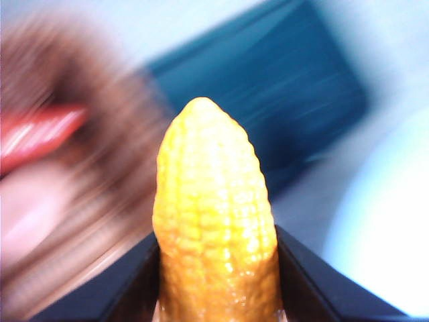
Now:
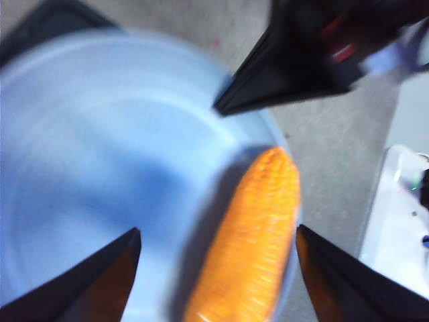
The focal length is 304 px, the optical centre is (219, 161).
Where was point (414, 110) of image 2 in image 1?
out of view
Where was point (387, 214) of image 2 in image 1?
out of view
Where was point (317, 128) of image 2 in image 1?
out of view
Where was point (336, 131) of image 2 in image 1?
out of view
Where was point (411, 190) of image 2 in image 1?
out of view
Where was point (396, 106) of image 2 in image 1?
out of view
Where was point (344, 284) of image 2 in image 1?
on the gripper
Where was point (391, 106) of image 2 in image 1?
out of view
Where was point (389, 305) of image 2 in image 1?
on the gripper
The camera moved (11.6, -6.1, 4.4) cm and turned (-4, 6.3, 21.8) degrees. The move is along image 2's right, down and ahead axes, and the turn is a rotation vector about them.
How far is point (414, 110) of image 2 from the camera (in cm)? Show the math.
Match in image 1: out of view, so can't triangulate
Depth ≈ 43.8 cm
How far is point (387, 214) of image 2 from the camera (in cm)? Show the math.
Match in image 1: out of view, so can't triangulate
Depth ≈ 36.7 cm
